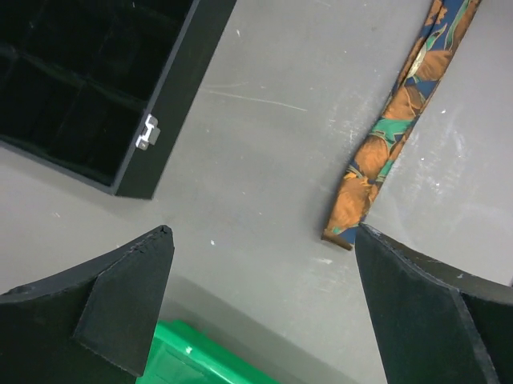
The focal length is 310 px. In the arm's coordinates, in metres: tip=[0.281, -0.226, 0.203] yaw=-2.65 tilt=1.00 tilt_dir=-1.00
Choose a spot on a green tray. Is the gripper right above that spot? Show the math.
Green tray: at (175, 360)
Going straight down, the gripper lands at: (286, 231)
Error right in the picture ~ -0.119 m
Error up in the picture ~ -0.136 m
Picture right, in the arm's axes = (cos(yaw), sin(yaw)) = (cos(-2.65), sin(-2.65)) = (-0.882, -0.472)
Picture up, in the arm's axes = (-sin(yaw), cos(yaw)) = (0.472, -0.882)
Move = error right * picture right + error up * picture up = -0.119 * (-0.882, -0.472) + (-0.136) * (0.472, -0.882) = (0.041, 0.176) m
Goal = tip + move = (0.281, -0.226) + (0.041, 0.176) = (0.322, -0.050) m
Length of the move = sqrt(0.041**2 + 0.176**2) = 0.181 m
Lined up (within 0.02 m)? 0.181 >= 0.02, so no
